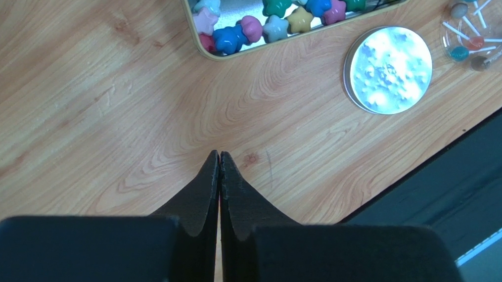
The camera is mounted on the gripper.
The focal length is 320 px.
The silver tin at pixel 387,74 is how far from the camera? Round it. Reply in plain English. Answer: The camera is 31 centimeters from the silver tin at pixel 387,74.
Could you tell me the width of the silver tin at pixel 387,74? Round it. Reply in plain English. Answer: Around 9 centimeters across.
